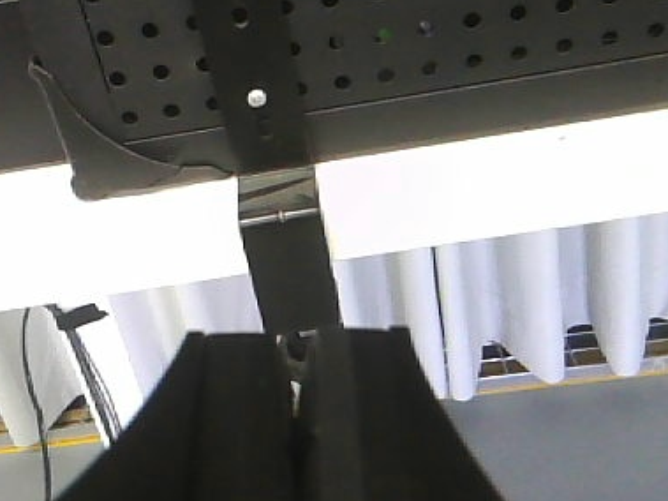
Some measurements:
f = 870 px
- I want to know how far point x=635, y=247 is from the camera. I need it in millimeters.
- Roughly 1221 millimeters.
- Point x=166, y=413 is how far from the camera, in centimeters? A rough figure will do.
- Roughly 9 centimeters.
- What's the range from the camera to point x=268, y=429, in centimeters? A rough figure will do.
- Roughly 9 centimeters.
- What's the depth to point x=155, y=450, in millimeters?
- Roughly 89 millimeters.
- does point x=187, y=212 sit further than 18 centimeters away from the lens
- Yes.
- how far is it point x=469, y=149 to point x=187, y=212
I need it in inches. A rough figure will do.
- Roughly 4 inches.
